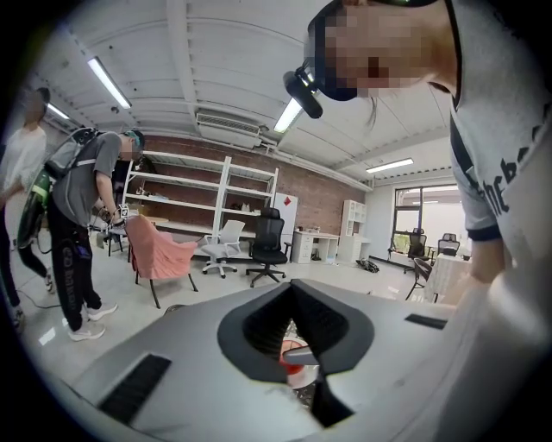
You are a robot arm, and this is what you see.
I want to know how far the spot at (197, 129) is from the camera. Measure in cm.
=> It's about 205.6 centimetres away.
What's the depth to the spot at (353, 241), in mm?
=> Roughly 3375 millimetres.
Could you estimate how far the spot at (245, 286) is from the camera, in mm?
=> Approximately 1536 millimetres.
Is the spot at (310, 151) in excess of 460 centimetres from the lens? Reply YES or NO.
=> NO
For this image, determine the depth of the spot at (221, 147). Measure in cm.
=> About 252.8 centimetres from the camera.
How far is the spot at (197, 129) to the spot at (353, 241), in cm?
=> They're about 460.6 centimetres apart.
